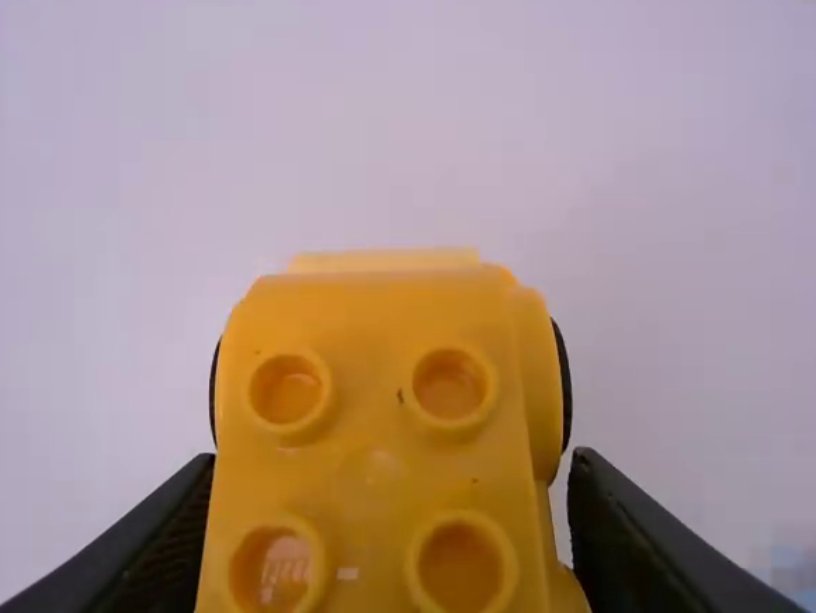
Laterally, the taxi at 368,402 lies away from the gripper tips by 3 millimeters to the left.
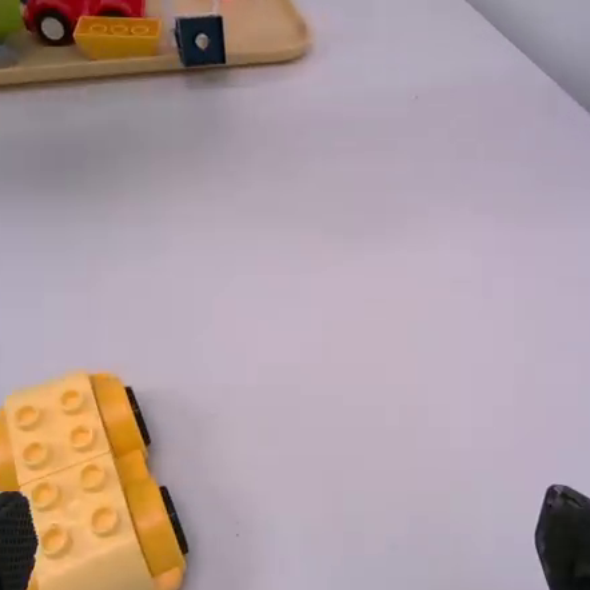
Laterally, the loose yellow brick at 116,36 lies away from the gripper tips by 127 millimeters to the left.
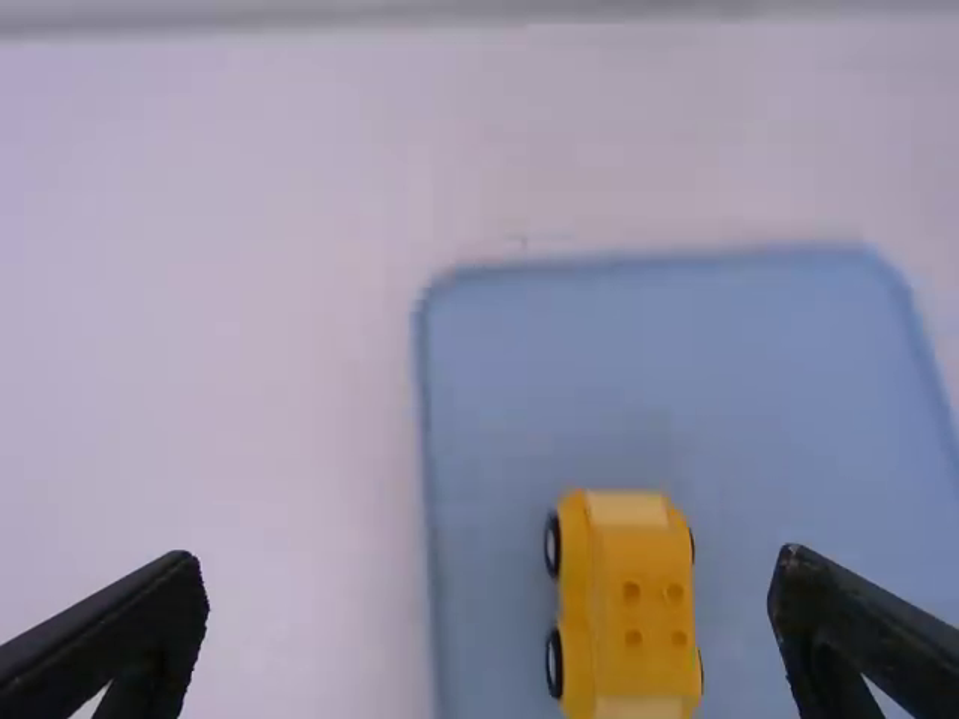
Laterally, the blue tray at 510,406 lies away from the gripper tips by 12 millimeters to the right.
